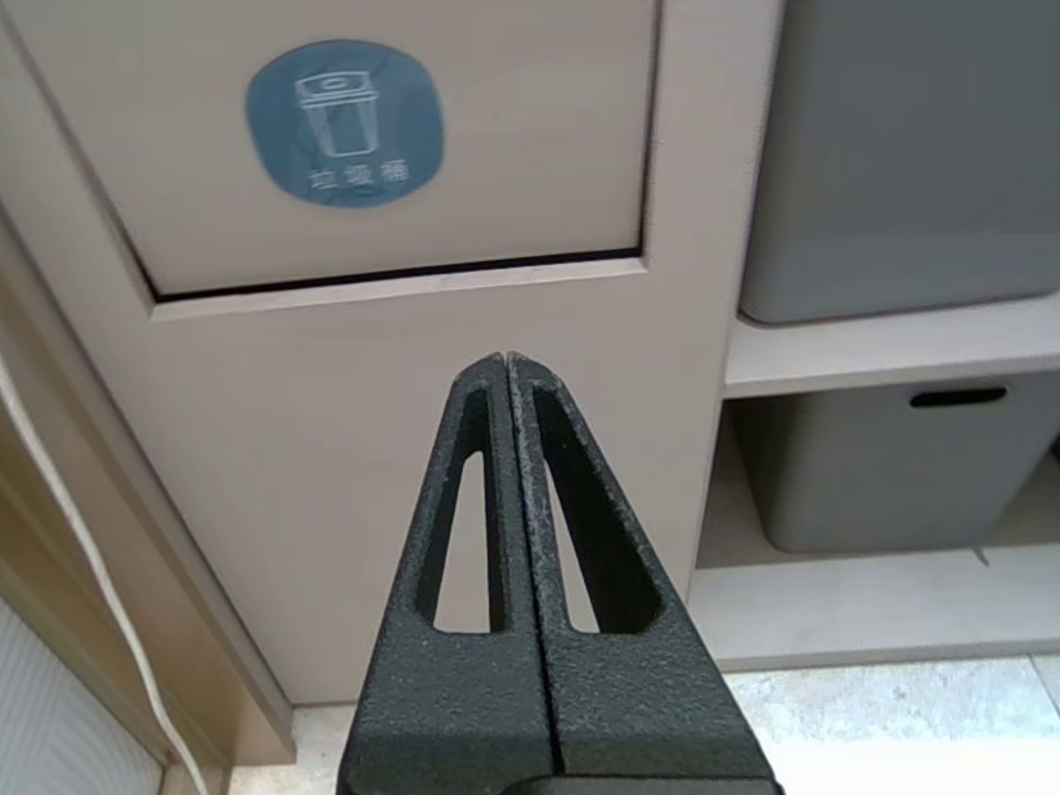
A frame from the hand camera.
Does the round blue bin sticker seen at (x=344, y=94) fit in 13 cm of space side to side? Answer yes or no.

Yes.

